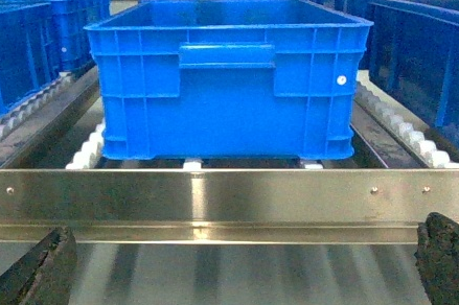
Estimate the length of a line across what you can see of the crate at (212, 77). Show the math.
Actual size ≈ 28.9 cm
Edge pixels: (101, 78), (355, 77)
Size in the image = √((355 − 101)² + (78 − 77)²) = 254 px
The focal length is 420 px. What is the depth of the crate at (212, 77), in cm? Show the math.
Depth = focal length × actual size / size in the image = 420 × 28.9 / 254 = 47.8 cm
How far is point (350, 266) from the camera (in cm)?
79.4
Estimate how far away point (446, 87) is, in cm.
56.5
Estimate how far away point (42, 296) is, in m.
0.080
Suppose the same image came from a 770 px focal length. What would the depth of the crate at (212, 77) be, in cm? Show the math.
Depth = focal length × actual size / size in the image = 770 × 28.9 / 254 = 87.6 cm
